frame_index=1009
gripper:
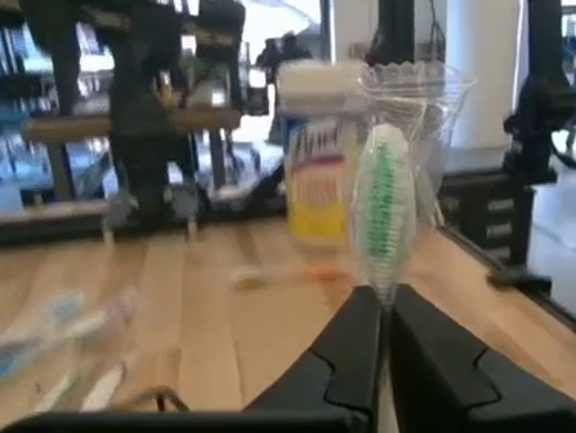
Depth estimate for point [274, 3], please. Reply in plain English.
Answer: The camera's distance to point [274, 3] comes out to 472.8cm.
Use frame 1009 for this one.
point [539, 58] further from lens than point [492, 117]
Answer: Nope.
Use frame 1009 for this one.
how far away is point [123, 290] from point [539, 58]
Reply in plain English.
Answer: As the crow flies, point [539, 58] to point [123, 290] is 65.2cm.
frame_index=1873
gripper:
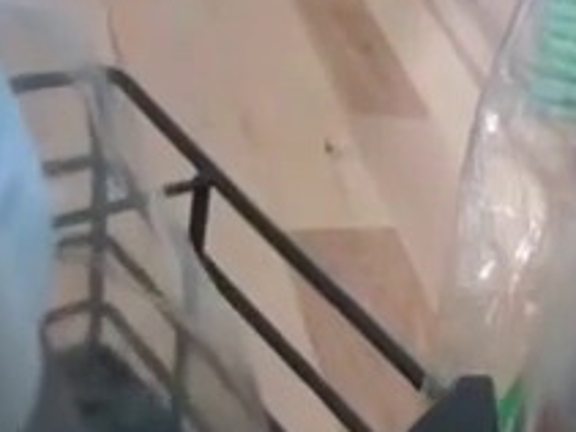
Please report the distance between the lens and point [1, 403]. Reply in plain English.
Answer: Looking through the camera, point [1, 403] is about 6.8cm away.
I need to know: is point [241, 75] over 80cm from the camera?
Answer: Nope.
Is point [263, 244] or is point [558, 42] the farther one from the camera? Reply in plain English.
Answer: From the camera's viewpoint, the farther of point [263, 244] and point [558, 42] is point [263, 244].
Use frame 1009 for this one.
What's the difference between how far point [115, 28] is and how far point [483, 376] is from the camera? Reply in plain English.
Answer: The depth of point [115, 28] exceeds that of point [483, 376] by 29.5cm.
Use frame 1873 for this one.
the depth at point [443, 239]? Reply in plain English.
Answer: In camera coordinates, point [443, 239] has a depth of 33.2cm.
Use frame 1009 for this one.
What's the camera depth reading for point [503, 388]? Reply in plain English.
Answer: Along the camera's viewing axis, point [503, 388] is 6.0cm out.
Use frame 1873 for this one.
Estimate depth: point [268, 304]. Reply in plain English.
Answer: From the lens, point [268, 304] is about 29.1cm away.
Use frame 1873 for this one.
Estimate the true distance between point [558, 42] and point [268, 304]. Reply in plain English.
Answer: As the crow flies, point [558, 42] to point [268, 304] is 18.9cm.
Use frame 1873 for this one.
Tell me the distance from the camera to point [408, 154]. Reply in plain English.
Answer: Looking through the camera, point [408, 154] is about 37.2cm away.
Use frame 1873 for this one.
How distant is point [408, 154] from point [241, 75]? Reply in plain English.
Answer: Between point [241, 75] and point [408, 154], the distance is 8.1cm.
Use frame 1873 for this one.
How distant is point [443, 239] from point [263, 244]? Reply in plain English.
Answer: A string stretched from point [263, 244] to point [443, 239] would measure 6.9cm.
